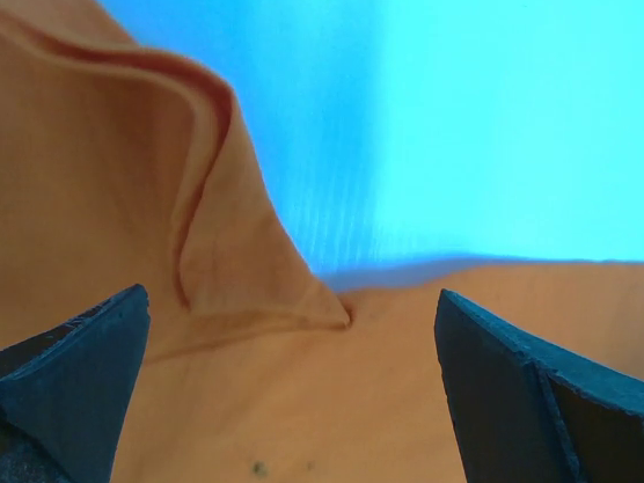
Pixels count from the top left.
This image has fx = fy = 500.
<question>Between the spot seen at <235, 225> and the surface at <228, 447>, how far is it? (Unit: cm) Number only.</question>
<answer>9.6</answer>
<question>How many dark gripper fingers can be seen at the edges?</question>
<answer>Two</answer>
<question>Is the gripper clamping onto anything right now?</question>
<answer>No, nothing appears clamped</answer>
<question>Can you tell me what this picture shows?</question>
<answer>A close-up of folded orange-brown fabric beside a bright blue area, with dark gripper fingers at the lower left and right.</answer>
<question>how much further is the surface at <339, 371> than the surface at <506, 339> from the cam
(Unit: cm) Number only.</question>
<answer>12.5</answer>
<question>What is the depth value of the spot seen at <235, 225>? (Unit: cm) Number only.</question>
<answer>19.0</answer>
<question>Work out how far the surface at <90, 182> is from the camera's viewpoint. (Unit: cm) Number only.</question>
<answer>16.2</answer>
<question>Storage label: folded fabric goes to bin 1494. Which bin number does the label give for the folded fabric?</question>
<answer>Bin 1494</answer>
